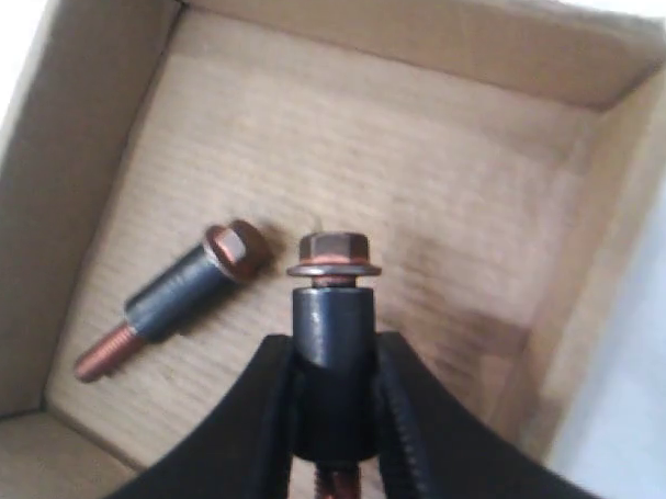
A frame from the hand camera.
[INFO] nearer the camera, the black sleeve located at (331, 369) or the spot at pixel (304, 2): black sleeve located at (331, 369)
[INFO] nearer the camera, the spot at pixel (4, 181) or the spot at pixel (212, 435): spot at pixel (212, 435)
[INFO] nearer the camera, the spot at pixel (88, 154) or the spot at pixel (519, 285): spot at pixel (519, 285)
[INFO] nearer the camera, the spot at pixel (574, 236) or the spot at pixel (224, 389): spot at pixel (574, 236)
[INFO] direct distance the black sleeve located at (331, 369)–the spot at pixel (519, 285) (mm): 64
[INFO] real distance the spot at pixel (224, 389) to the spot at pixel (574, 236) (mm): 112
